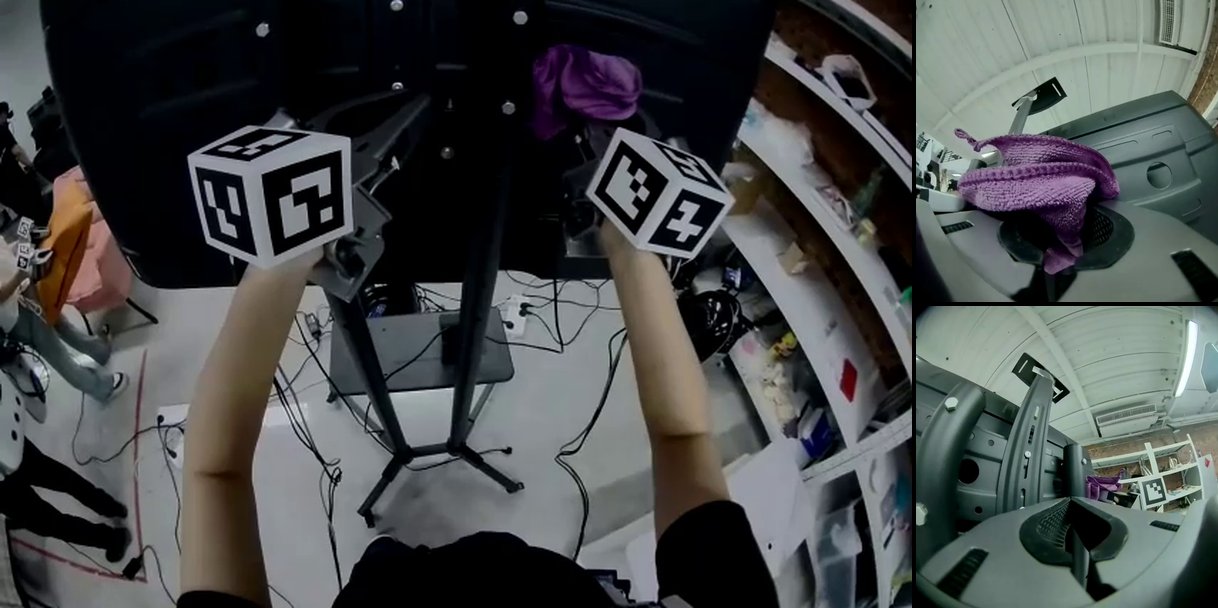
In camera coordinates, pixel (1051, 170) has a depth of 7 cm.
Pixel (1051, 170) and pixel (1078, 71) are 154 cm apart.
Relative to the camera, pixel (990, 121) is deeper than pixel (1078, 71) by 65 cm.
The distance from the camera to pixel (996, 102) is 145 cm.
